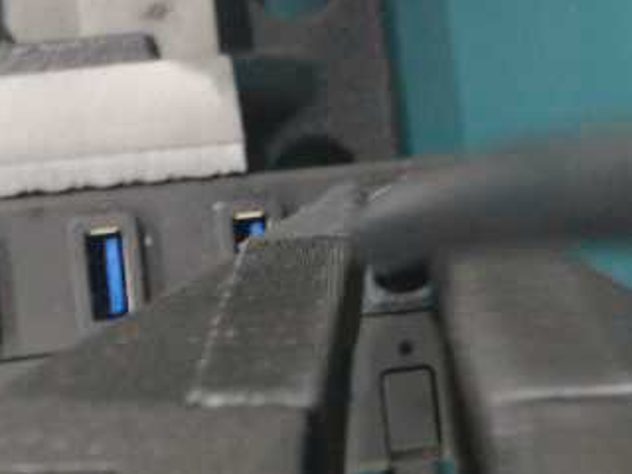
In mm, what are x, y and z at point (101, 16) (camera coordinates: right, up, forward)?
(-35, 36, 211)

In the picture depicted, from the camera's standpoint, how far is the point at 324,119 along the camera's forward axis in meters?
0.234

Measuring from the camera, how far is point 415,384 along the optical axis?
0.187 m

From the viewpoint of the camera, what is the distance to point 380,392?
0.611 feet

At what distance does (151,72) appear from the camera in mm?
185

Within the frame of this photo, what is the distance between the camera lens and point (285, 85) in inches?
9.03

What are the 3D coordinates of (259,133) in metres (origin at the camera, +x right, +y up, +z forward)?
(-0.010, 0.018, 0.229)

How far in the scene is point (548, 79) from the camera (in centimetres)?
24.8

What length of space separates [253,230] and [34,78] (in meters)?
0.038

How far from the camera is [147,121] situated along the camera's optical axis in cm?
18.5

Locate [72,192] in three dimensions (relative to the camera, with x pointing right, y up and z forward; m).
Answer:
(-0.035, 0.006, 0.186)

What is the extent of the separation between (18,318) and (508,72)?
0.366 ft

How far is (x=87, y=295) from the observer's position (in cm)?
18.1

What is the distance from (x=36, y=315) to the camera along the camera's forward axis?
0.181 m

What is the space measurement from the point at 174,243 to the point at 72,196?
1.6cm

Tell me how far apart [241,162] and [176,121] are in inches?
0.43
